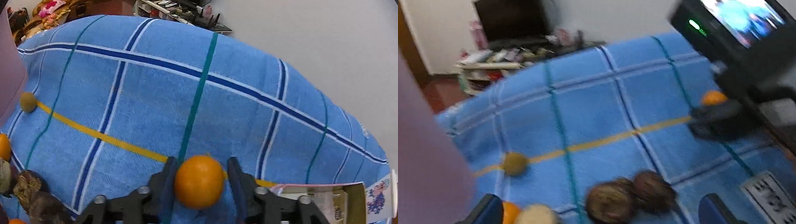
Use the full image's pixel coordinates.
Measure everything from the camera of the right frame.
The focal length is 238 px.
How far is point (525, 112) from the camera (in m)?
0.275
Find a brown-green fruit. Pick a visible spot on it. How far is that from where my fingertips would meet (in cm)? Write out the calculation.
Where the fingertips would meet: pixel (600, 190), depth ~ 13.1 cm
Brown-green fruit: pixel (515, 163), depth ~ 23.5 cm
Forward = object depth - fingertip depth = 23.5 - 13.1 = 10.4 cm
Right of the fingertips ~ -8.9 cm
Down from the fingertips ~ 0.1 cm
Straight-line distance = sqrt(forward**2 + right**2 + down**2) = sqrt(10.4**2 + (-8.9)**2 + 0.1**2) = 13.7 cm
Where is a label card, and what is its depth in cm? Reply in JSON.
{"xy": [785, 214], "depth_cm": 14.0}
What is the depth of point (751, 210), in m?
0.156
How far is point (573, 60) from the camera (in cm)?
30.1
